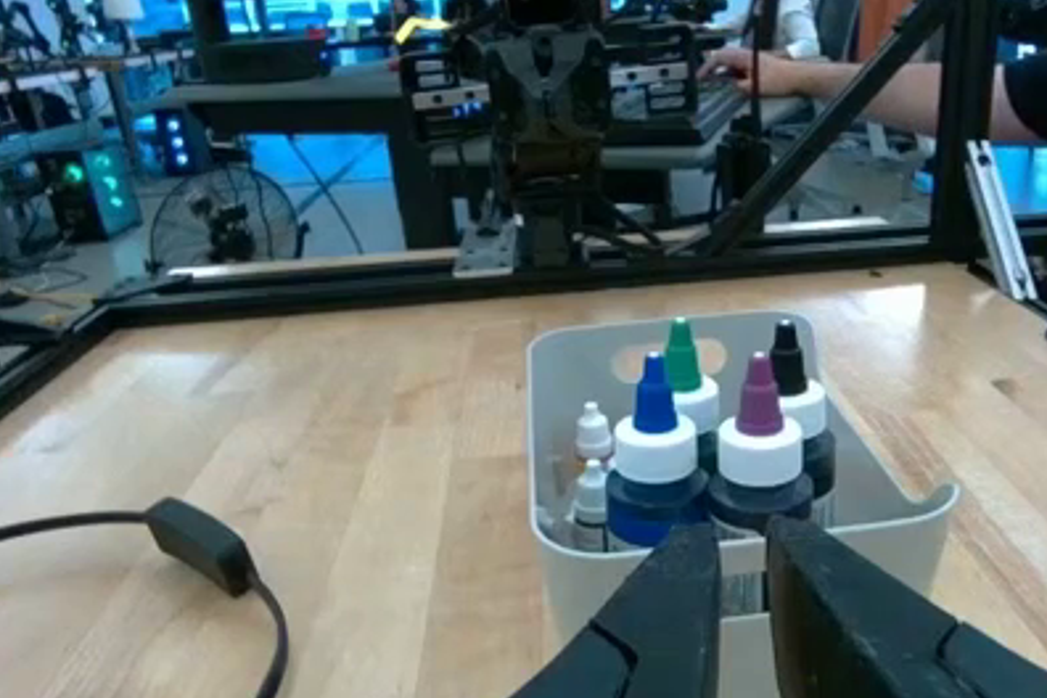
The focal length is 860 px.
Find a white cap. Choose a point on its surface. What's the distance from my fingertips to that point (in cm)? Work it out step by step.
Where the fingertips would meet: pixel (733, 541), depth ≈ 11.0 cm
White cap: pixel (657, 458), depth ≈ 26.8 cm
Ahead = object depth − fingertip depth = 26.8 − 11.0 = 15.8 cm
Right of the fingertips ≈ -0.9 cm
Down from the fingertips ≈ 0.2 cm
Distance = √(ahead² + right² + down²) = √(15.8² + (-0.9)² + 0.2²) = 15.8 cm
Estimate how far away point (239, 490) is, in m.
0.46
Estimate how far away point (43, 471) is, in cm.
48.4
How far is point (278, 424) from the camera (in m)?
0.53
